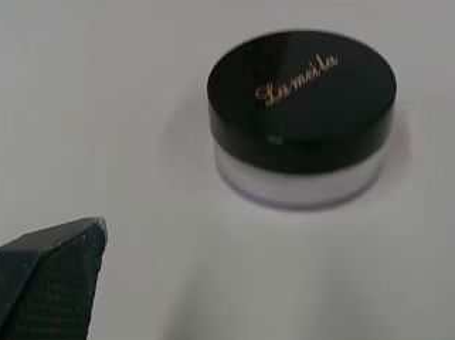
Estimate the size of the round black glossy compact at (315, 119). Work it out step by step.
Real span ≈ 4.9 cm
Edges: (210, 119), (391, 119)
Span in the image = 391 − 210 = 181 px
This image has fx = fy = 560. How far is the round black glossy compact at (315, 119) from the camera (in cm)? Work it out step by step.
Depth = focal length × real span ÷ span in the image = 560 × 4.9 ÷ 181 = 15.2 cm
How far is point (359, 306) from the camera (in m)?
0.131
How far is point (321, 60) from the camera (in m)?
0.163
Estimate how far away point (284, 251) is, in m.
0.147
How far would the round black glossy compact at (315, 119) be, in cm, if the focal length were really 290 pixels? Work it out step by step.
Depth = focal length × real span ÷ span in the image = 290 × 4.9 ÷ 181 = 7.9 cm
